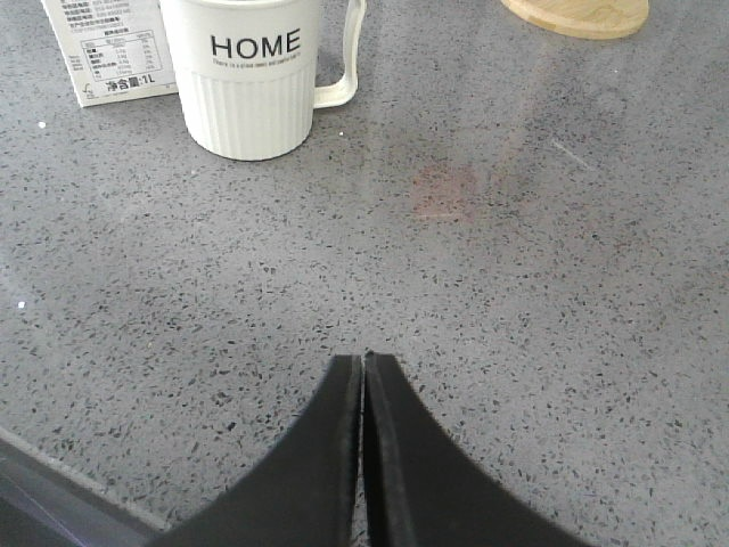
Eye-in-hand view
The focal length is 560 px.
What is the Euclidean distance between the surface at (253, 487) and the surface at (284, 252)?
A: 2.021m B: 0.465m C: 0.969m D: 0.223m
D
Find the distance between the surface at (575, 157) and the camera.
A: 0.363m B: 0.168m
A
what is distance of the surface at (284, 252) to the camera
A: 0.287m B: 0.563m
A
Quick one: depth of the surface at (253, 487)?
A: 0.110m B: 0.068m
B
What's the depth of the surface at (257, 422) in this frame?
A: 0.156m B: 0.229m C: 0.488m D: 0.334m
B
